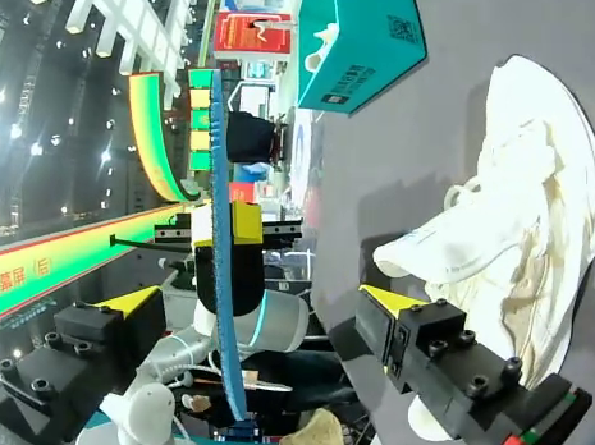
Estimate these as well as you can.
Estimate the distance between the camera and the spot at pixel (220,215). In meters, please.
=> 0.12 meters
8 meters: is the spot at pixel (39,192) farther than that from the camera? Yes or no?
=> No
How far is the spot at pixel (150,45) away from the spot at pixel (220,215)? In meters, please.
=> 9.02 meters
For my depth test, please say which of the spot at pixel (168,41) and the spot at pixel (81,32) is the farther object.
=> The spot at pixel (168,41)
